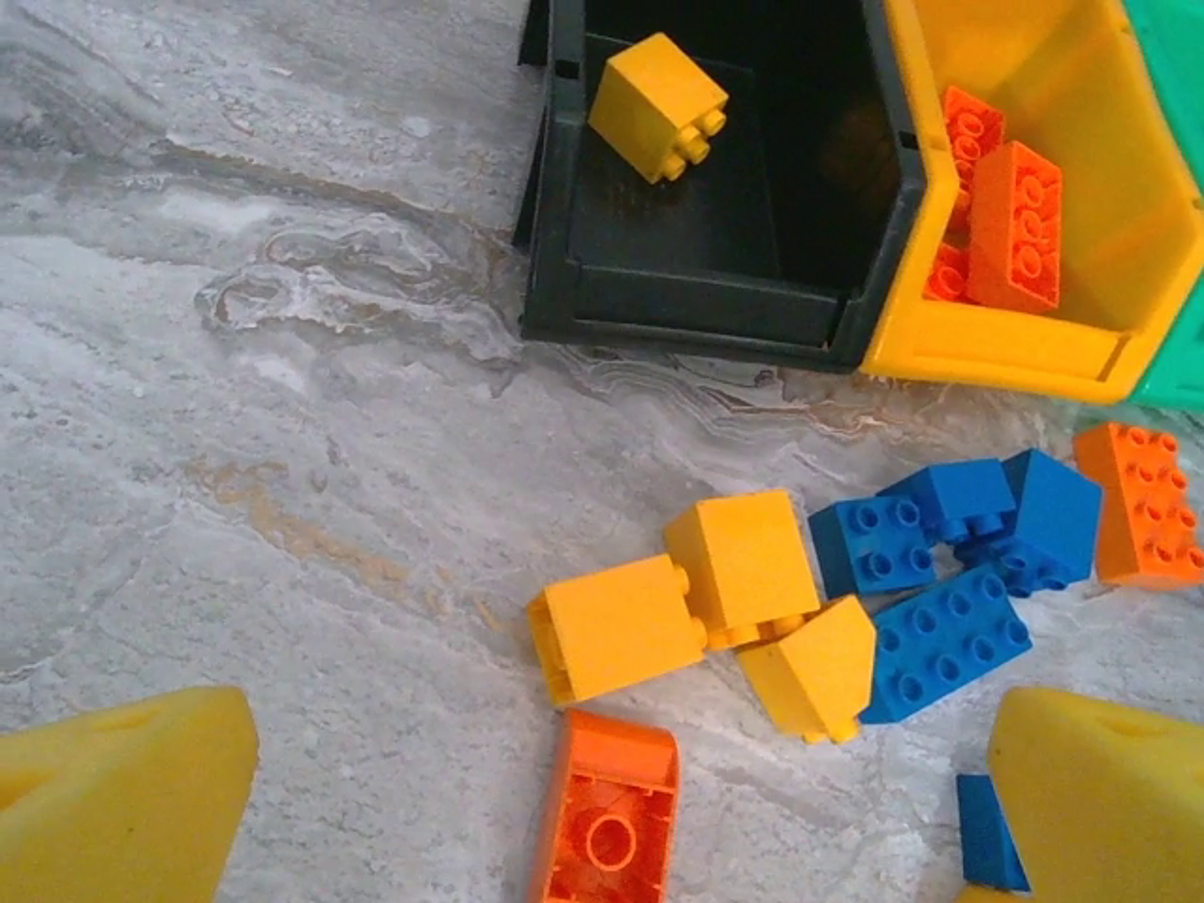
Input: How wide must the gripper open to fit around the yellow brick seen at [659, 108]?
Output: 5.1 cm.
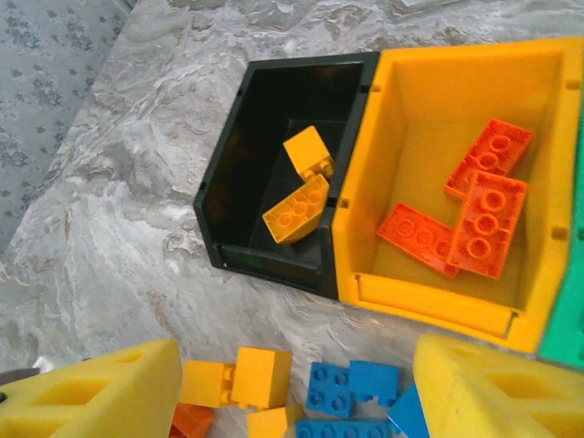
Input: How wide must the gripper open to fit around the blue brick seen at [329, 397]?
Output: 3.0 cm.
